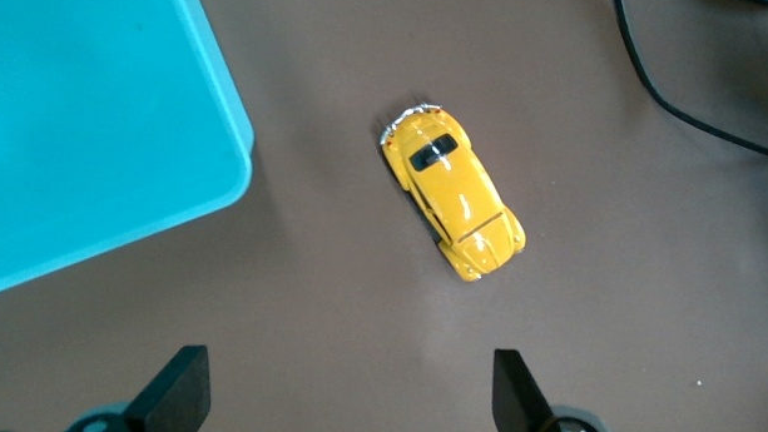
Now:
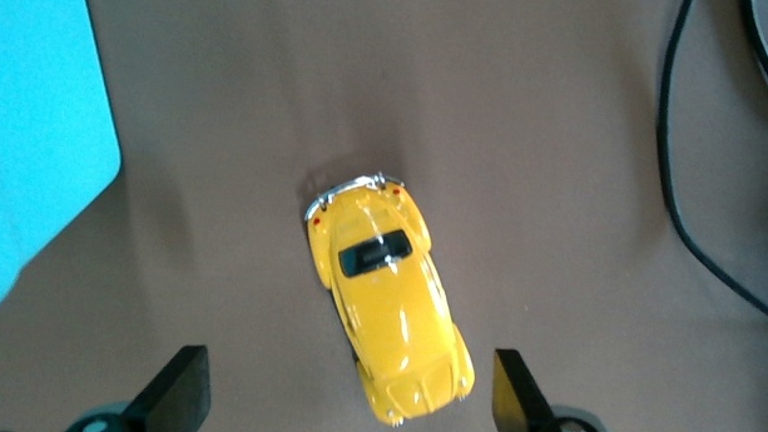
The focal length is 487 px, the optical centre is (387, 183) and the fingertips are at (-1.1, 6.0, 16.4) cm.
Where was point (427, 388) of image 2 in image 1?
[492, 246]
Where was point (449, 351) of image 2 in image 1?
[500, 212]
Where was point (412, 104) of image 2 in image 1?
[435, 51]
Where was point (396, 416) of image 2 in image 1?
[475, 272]
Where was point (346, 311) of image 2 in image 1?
[424, 197]
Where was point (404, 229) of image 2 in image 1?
[448, 133]
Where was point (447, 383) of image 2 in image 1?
[506, 240]
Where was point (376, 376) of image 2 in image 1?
[453, 239]
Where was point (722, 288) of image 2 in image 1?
[706, 137]
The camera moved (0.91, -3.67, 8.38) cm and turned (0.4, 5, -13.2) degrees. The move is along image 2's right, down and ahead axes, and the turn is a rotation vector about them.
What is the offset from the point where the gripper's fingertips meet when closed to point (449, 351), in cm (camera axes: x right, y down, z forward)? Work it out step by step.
Match in image 1: (500, 212)
Lens distortion: small
With the camera's turn undone = (500, 212) rotated by (-0.4, -5, 13.2) degrees = (447, 235)
Parallax in y = 235 - 351 = -116 px
Pixels from centre = 235 - 183 = 52 px
Depth = (focal length * move down - pixels from centre * move ahead) / parallax = (487 * (-3.67) - 52 * 8.38) / (-116) = (-1787.29 - 435.76) / (-116) = -2223.05 / (-116) = 19.2 cm
Right of the camera = (x - centre x) * depth / focal length = (449 - 387) * 19.2 / 487 = 2.4 cm
Down from the camera = (y - centre y) * depth / focal length = (351 - 183) * 19.2 / 487 = 6.6 cm
Offset = (right, down, depth) - fingertips = (2.4, 6.6, 19.2) - (-1.1, 6.0, 16.4) = (3.5, 0.6, 2.8) cm
Is that point where the fingertips would close? no
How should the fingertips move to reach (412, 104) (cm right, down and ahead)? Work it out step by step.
Match in image 1: (435, 51)
Lens distortion: small
With the camera's turn undone = (435, 51) rotated by (-0.4, -5, 13.2) degrees = (421, 65)
Parallax in y = 65 - 104 = -39 px
Pixels from centre = 65 - 183 = -118 px
Depth = (focal length * move down - pixels from centre * move ahead) / parallax = (487 * (-3.67) - (-118) * 8.38) / (-39) = (-1787.29 - (-988.84)) / (-39) = -798.45 / (-39) = 20.5 cm
Right of the camera = (x - centre x) * depth / focal length = (412 - 387) * 20.5 / 487 = 1.1 cm
Down from the camera = (y - centre y) * depth / focal length = (104 - 183) * 20.5 / 487 = -3.3 cm
Offset = (right, down, depth) - fingertips = (1.1, -3.3, 20.5) - (-1.1, 6.0, 16.4) = (2.2, -9.3, 4.1) cm
Is that point where the fingertips would close? no
